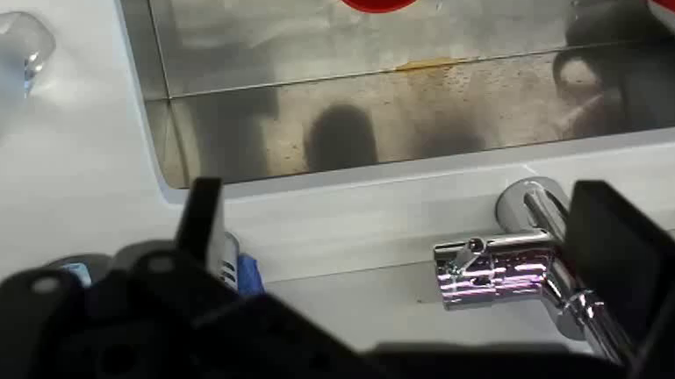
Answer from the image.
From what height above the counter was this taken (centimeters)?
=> 37.2cm
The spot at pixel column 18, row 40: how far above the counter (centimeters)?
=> 1.8cm
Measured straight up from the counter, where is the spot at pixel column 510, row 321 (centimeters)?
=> 6.6cm
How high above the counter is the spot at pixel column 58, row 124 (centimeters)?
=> 0.0cm
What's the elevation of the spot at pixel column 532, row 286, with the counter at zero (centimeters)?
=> 8.2cm
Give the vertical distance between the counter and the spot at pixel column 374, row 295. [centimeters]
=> 2.6cm
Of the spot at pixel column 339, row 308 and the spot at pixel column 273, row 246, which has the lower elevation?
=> The spot at pixel column 273, row 246
